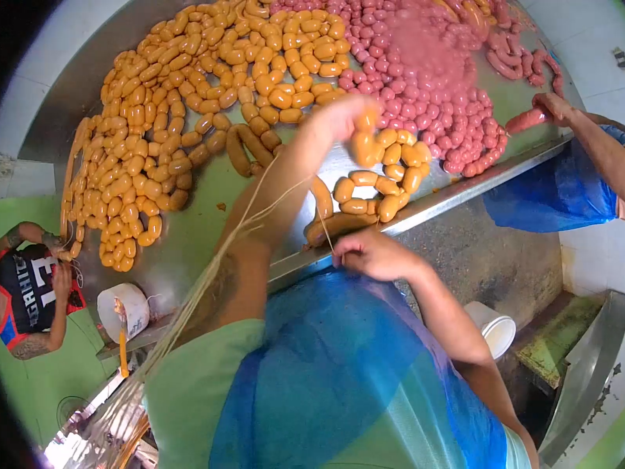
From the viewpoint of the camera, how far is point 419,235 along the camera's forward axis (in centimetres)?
130.7

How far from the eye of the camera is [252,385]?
0.479 ft

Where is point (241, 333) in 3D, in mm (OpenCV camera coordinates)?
(-63, 84, 187)

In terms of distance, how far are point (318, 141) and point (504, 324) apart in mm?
1557

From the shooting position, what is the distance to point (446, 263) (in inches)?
52.57

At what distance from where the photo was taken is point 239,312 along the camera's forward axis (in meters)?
0.211

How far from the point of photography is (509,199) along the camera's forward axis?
0.807 metres

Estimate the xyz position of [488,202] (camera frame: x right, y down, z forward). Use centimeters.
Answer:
(84.7, -16.2, 92.5)

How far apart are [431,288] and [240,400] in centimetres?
30.7

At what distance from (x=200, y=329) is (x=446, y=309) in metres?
0.341

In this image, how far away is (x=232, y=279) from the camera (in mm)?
240

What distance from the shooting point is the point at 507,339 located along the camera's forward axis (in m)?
1.058

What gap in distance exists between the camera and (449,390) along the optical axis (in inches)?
7.23

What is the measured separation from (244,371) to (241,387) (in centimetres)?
1.6

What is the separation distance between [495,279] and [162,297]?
75.54 inches

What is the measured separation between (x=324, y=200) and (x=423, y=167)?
0.774 feet

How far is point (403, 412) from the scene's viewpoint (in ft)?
0.503

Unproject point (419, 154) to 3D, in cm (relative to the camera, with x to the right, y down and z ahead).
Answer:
(23.9, -18.4, 48.4)
